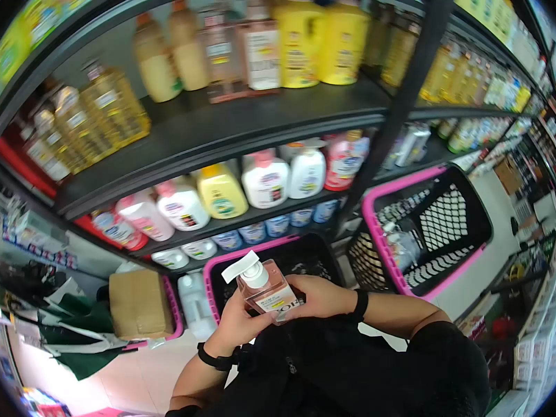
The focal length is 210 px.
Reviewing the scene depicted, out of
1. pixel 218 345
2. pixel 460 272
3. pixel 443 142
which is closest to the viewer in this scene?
pixel 218 345

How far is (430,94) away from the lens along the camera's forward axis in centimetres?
40.7

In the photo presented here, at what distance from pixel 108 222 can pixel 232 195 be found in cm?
36.4

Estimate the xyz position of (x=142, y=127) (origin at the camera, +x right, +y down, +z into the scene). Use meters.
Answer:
(-0.288, -0.169, 0.363)

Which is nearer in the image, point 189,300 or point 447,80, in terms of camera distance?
point 447,80

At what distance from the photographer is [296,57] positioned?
0.346m

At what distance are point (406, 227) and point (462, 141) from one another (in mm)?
534

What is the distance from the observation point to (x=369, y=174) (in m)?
0.666

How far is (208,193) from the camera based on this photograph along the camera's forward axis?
1.704 ft

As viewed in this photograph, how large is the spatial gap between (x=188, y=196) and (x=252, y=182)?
0.168 m

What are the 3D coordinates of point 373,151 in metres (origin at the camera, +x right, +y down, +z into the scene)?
(0.296, -0.176, 0.601)

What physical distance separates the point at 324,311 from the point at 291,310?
59 millimetres

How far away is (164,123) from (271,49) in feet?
1.039

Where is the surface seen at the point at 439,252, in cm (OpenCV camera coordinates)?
(78.4, 21.6, 80.4)

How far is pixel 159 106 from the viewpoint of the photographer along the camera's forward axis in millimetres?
440

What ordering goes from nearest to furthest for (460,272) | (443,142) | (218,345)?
(218,345), (460,272), (443,142)

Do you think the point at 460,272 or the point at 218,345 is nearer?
the point at 218,345

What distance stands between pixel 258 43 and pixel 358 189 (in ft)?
1.983

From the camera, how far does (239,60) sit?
0.328 metres

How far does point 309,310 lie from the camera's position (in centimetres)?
35.1

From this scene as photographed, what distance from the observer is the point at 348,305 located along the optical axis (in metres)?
0.346

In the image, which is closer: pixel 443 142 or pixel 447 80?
pixel 447 80

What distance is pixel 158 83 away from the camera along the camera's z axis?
361 mm
